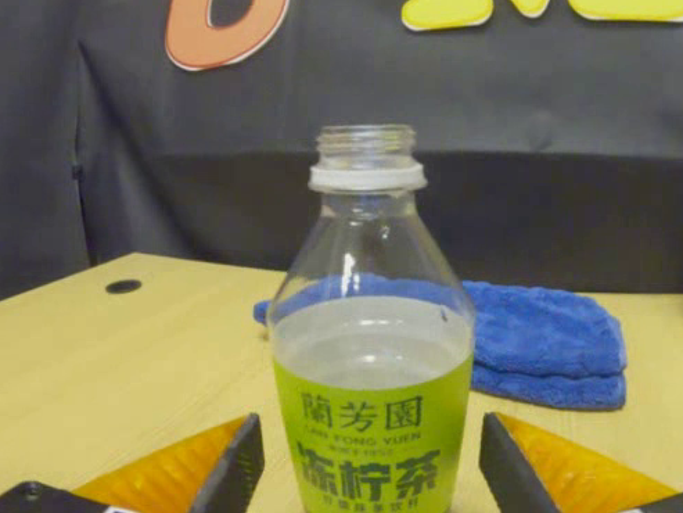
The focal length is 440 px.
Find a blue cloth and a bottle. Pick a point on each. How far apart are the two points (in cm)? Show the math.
Blue cloth: at (549, 350), depth ≈ 30.4 cm
Bottle: at (370, 308), depth ≈ 11.0 cm
Offset in the image plane ≈ 15.1 cm
Depth offset = 30.4 - 11.0 = 19.4 cm
Total distance = sqrt(offset in the image plane^2 + depth offset^2) = sqrt(15.1^2 + 19.4^2) = 24.6 cm
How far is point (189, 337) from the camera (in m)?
0.413
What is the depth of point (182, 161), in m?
0.711
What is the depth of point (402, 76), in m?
0.521
